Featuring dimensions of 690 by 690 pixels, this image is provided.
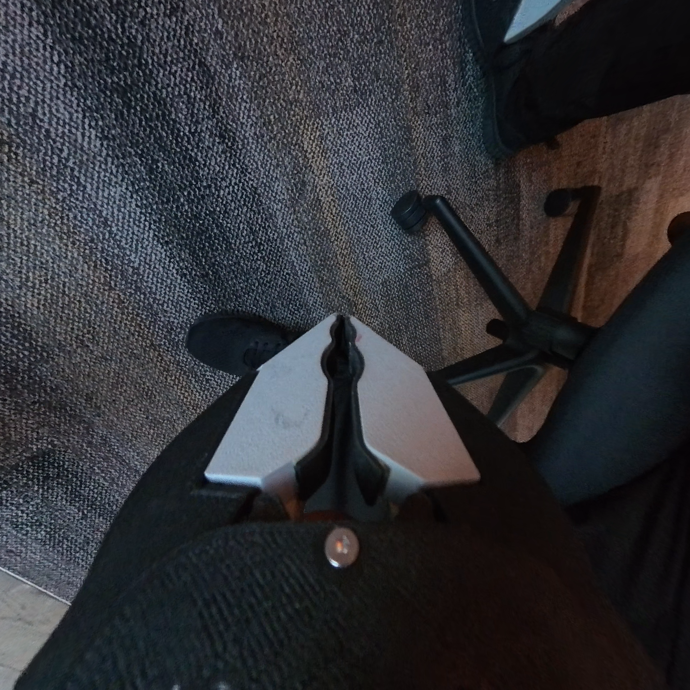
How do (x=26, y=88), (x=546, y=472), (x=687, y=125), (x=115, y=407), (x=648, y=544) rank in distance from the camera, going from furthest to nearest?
(x=687, y=125) > (x=115, y=407) > (x=26, y=88) > (x=546, y=472) > (x=648, y=544)

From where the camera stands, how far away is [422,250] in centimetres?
60.3

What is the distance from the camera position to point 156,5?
34.3 cm

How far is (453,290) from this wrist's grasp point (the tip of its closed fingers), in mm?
587

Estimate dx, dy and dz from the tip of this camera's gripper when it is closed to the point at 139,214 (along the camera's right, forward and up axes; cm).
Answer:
(-29.0, 25.7, 17.0)

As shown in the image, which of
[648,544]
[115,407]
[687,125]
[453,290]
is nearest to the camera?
[648,544]

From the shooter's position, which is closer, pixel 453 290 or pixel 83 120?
pixel 83 120

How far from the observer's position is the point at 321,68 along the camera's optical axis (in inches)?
16.76

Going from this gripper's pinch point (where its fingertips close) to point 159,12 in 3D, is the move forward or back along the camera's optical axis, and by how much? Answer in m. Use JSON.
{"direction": "forward", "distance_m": 0.194}

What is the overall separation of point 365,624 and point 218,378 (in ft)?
1.816

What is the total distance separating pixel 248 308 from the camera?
0.516 m

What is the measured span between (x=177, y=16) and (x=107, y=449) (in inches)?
25.30

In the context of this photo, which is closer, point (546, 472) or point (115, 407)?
point (546, 472)

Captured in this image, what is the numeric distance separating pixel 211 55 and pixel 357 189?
0.843ft

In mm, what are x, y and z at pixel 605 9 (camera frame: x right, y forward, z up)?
(302, 336, 389)

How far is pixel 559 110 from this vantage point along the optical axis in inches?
16.60

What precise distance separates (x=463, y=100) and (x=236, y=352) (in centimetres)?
59.8

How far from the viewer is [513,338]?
563mm

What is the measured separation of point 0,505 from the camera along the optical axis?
478 mm

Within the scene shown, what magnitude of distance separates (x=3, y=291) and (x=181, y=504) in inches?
21.34

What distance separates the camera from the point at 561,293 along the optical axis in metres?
0.571

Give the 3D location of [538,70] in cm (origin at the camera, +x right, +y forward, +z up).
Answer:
(28.1, 42.2, 40.0)

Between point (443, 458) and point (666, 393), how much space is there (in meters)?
0.305

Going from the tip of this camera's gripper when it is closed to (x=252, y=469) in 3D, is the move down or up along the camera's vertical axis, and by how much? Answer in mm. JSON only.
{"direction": "down", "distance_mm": 43}

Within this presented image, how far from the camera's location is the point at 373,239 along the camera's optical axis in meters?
0.554

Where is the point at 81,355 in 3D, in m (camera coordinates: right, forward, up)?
(-0.406, 0.445, -0.016)
